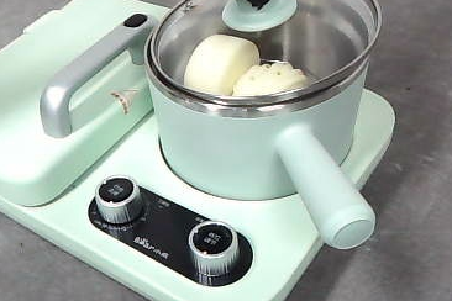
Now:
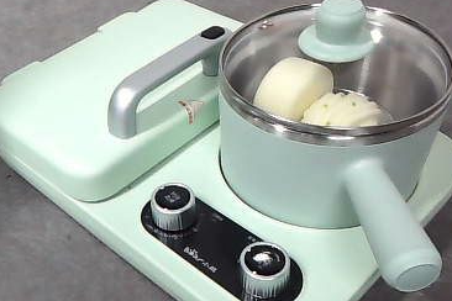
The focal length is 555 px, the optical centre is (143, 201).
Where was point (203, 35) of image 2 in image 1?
[125, 24]
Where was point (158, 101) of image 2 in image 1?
[90, 96]
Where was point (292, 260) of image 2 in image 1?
[239, 235]
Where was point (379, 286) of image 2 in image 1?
[330, 248]
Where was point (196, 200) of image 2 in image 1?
[141, 189]
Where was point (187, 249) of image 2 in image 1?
[137, 239]
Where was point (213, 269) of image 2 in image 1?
[164, 255]
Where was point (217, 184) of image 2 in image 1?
[160, 171]
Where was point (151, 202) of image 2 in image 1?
[96, 198]
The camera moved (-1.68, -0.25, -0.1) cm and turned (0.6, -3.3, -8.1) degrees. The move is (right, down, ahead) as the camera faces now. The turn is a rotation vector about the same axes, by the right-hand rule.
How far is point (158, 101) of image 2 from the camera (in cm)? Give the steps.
Same point in image 1: (90, 96)
Lens distortion: small
Corrected for the turn = (90, 96) rotated by (-0.6, 3.3, 8.1) degrees = (137, 98)
Disparity in x = 137 - 158 = -21 px
Pixels from centre = 137 - 143 = -6 px
Depth = (focal length * move right - pixels from centre * move ahead) / disparity = (555 * (-1.68) - (-6) * (-0.1)) / (-21) = (-932.4 - 0.6) / (-21) = -933 / (-21) = 44.4 cm
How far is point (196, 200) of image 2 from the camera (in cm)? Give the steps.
Same point in image 1: (141, 189)
Lens distortion: small
Corrected for the turn = (141, 189) rotated by (-0.6, 3.3, 8.1) degrees = (174, 197)
Disparity in x = 174 - 196 = -22 px
Pixels from centre = 174 - 143 = 31 px
Depth = (focal length * move right - pixels from centre * move ahead) / disparity = (555 * (-1.68) - 31 * (-0.1)) / (-22) = (-932.4 - (-3.1)) / (-22) = -929.3 / (-22) = 42.2 cm
